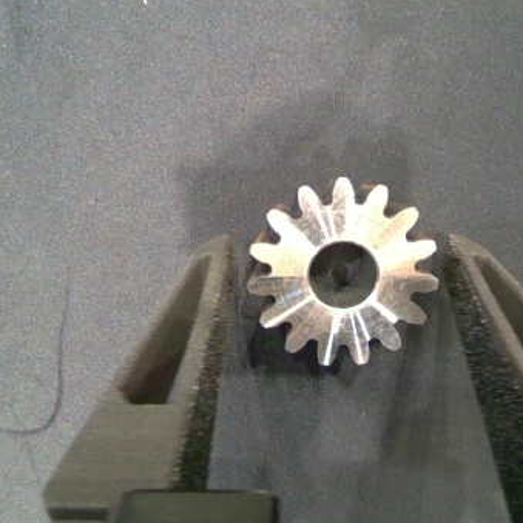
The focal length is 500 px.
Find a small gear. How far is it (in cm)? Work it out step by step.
Position in the image: (343, 278)
Edges: (343, 178), (343, 344)
Size in the image = 344 − 178 = 166 px
True size ≈ 3.7 cm
Distance = focal length × true size / size in the image = 500 × 3.7 / 166 = 11.1 cm
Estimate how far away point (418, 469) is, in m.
0.15
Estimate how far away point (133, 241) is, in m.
0.14
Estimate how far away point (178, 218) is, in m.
0.13
